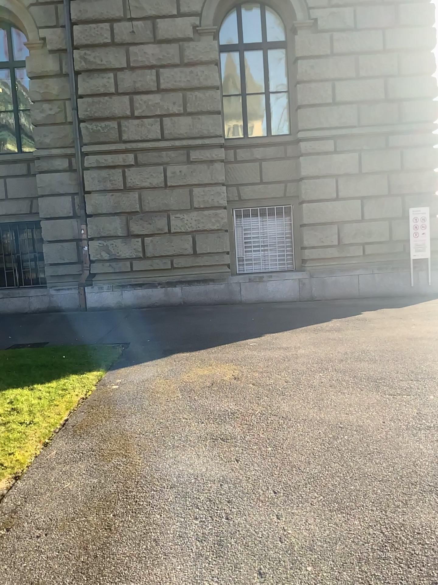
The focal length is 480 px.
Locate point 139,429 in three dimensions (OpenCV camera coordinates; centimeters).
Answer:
(-61, 110, 373)

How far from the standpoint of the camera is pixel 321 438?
339cm

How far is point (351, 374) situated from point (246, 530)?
2737 millimetres

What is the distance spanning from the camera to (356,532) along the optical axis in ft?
7.68

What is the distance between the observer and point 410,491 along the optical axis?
105 inches

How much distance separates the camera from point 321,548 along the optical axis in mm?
2238

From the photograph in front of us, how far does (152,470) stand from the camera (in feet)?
9.97

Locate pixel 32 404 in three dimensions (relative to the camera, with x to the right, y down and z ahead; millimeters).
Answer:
(-1675, 1064, 4355)

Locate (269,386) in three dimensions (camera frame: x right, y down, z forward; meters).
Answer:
(0.49, 0.97, 4.68)

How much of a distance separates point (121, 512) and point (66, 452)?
929 millimetres

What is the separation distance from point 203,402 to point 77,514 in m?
1.83

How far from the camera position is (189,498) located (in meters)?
2.70

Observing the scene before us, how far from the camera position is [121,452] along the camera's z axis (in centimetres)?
333

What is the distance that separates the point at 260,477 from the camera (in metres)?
2.88

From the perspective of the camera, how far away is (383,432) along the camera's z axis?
11.3 feet
